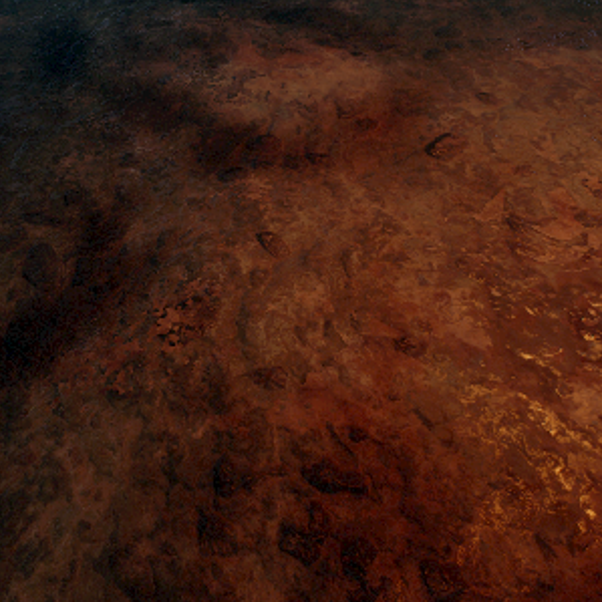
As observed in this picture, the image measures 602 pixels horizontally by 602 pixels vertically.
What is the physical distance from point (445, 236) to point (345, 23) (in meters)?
2.69

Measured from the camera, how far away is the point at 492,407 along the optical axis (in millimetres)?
2890

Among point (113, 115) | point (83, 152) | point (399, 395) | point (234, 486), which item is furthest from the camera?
point (113, 115)

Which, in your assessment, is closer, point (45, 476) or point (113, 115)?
point (45, 476)

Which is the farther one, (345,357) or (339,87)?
(339,87)

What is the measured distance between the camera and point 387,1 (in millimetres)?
5613

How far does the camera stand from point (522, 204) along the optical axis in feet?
12.4

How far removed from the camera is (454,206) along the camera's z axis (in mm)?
3737

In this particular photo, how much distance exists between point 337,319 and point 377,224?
0.78 meters

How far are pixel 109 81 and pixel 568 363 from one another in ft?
12.0

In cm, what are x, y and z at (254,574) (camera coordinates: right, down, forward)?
(-17, 90, 231)

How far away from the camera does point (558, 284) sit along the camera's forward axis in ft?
11.1

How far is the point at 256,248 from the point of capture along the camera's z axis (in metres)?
3.35

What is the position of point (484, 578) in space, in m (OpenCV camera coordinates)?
(0.60, 0.92, 2.45)

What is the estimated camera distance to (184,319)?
3008 millimetres

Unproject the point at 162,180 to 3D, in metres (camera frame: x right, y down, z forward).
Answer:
(-0.88, -0.77, 3.89)

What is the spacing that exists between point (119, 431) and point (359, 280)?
1.37 m

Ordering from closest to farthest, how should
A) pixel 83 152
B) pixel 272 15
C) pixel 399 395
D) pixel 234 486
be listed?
1. pixel 234 486
2. pixel 399 395
3. pixel 83 152
4. pixel 272 15

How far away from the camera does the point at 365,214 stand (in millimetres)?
3663

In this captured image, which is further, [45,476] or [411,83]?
[411,83]

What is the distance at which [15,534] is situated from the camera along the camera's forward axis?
2428 millimetres

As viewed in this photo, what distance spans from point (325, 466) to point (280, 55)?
10.8 feet

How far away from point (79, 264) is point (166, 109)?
1.61 metres
